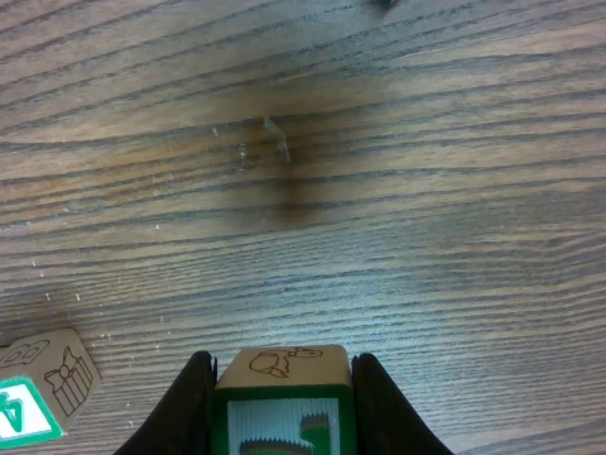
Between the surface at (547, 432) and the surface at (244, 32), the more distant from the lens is the surface at (547, 432).
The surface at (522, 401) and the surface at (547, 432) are 2 centimetres apart.
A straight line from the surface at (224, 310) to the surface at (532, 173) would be 13 centimetres long.
